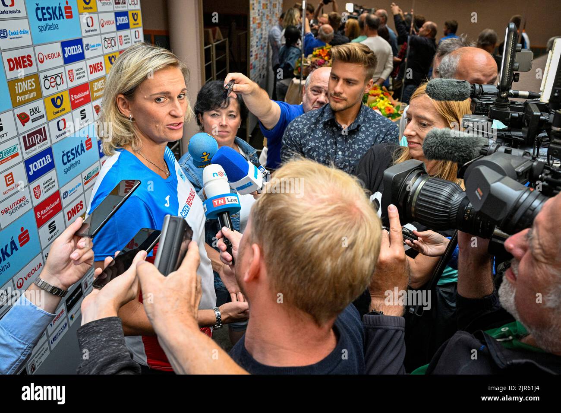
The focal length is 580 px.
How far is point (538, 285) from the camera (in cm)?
88.2
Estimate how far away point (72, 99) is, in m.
1.732
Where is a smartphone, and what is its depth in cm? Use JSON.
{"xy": [128, 255], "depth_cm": 106.4}
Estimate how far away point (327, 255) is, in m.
0.863
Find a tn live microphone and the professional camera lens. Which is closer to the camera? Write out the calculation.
Tn live microphone: pixel (219, 199), depth ~ 132.4 cm
Professional camera lens: pixel (441, 205), depth ~ 103.5 cm
Comparison: 103.5 < 132.4
Answer: professional camera lens
